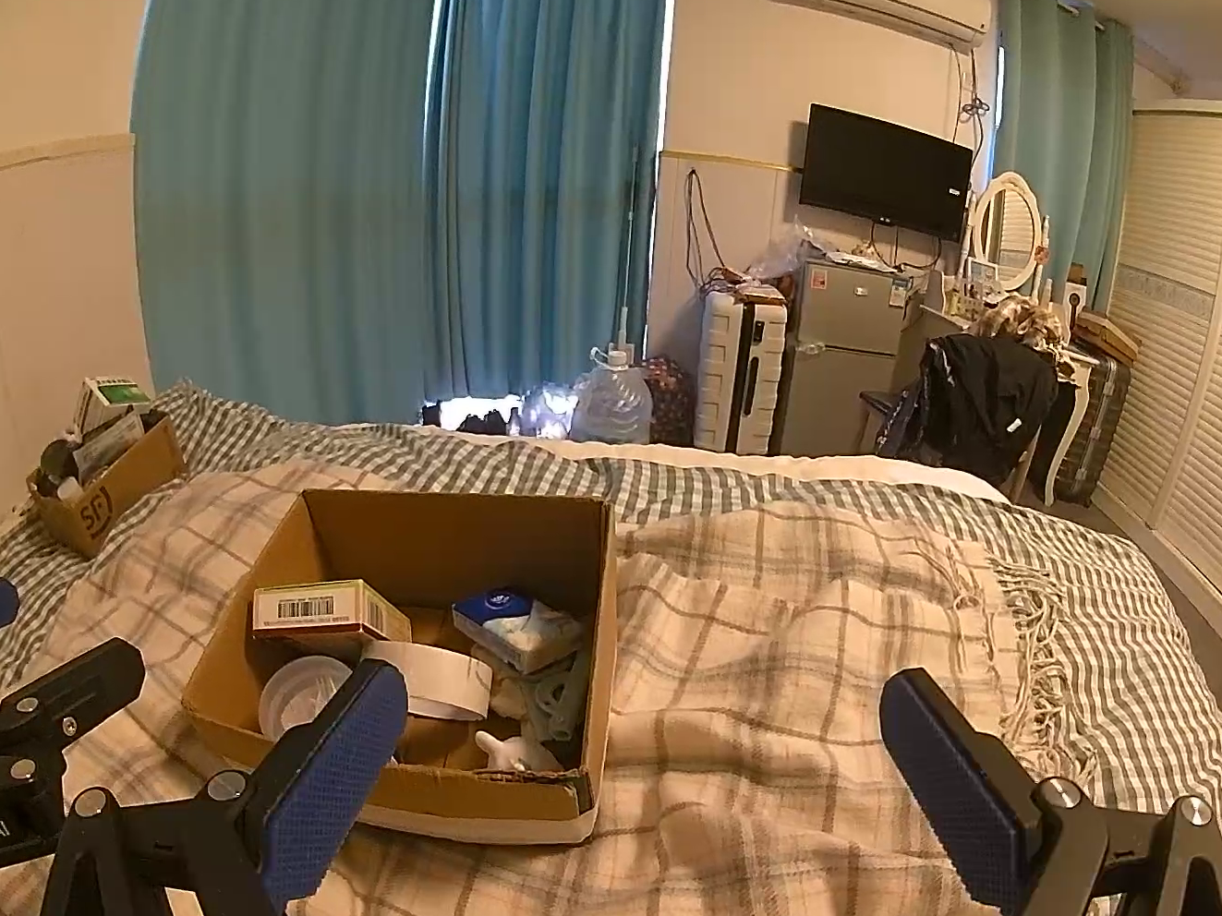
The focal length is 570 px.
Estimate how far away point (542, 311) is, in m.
2.31
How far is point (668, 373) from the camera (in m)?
2.11
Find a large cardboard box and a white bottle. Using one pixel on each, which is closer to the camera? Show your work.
Large cardboard box: pixel (428, 551), depth ≈ 37.2 cm
White bottle: pixel (612, 401), depth ≈ 176.4 cm
Compare the depths: 37.2 < 176.4
Closer to the camera: large cardboard box
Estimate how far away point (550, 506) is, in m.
0.35
